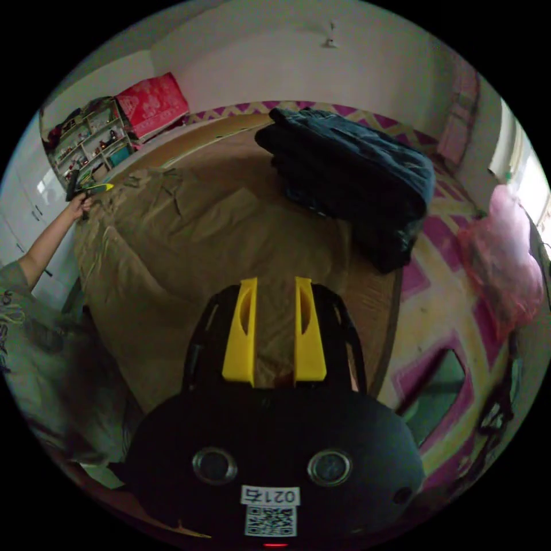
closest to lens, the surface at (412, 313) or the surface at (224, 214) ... the surface at (412, 313)
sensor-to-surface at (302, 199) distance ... 33 cm
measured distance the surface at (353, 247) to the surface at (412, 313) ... 18 cm
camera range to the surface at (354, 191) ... 23 cm
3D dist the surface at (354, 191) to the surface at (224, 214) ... 27 cm
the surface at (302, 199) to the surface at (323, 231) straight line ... 9 cm
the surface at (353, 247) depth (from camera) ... 30 cm
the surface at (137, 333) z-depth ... 23 cm
